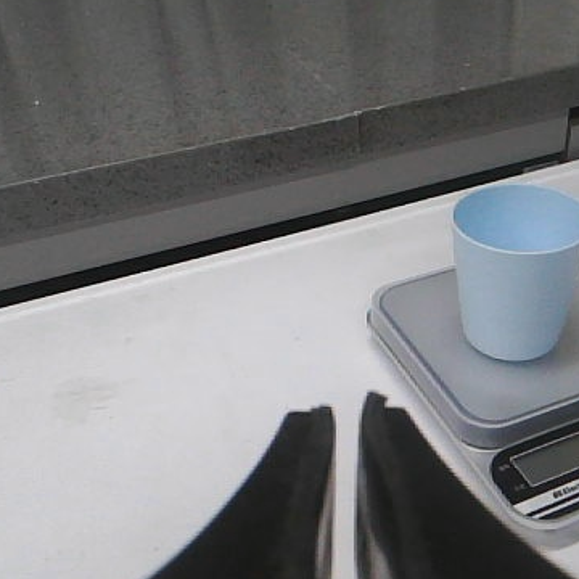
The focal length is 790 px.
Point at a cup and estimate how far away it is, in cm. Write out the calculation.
Pixel: (521, 237)
Edges: (521, 184), (521, 359)
Span in the image = 359 - 184 = 175 px
Actual span ≈ 10.1 cm
Distance from the camera = focal length * actual span / span in the image = 790 * 10.1 / 175 = 45.6 cm
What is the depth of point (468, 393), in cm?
43.7
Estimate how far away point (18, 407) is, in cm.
50.1
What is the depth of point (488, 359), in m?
0.459
